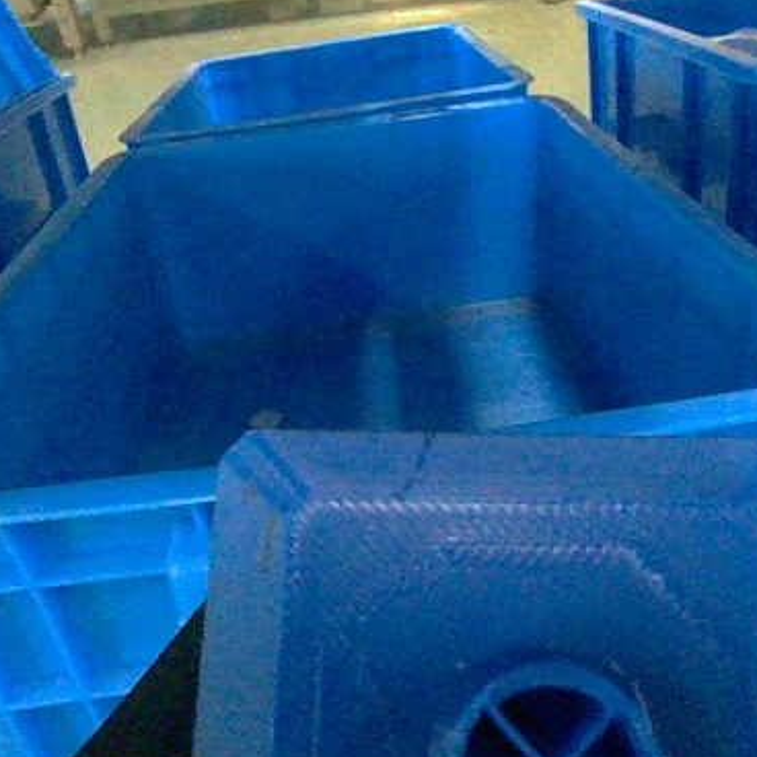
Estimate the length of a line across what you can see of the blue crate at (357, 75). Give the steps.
Actual span ≈ 32.7 cm
Endpoints: (155, 103), (503, 56)
Span in the image = √((503 - 155)² + (103 - 56)²) = 351 px
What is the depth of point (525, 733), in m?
0.06
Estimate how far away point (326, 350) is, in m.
0.63
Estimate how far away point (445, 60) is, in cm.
98.6
